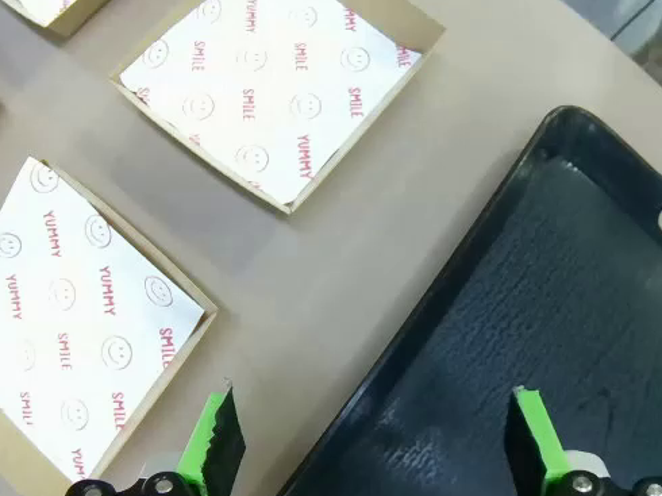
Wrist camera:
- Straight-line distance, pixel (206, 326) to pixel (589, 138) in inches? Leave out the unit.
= 9.7
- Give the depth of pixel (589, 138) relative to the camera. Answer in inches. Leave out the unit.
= 10.4
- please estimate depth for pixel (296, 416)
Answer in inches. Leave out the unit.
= 9.4
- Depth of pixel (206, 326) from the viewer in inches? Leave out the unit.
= 9.7
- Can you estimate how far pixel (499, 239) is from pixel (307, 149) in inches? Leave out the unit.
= 4.6
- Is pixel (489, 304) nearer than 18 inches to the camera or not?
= yes
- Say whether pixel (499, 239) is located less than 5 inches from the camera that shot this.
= no
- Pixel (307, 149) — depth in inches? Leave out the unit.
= 10.5
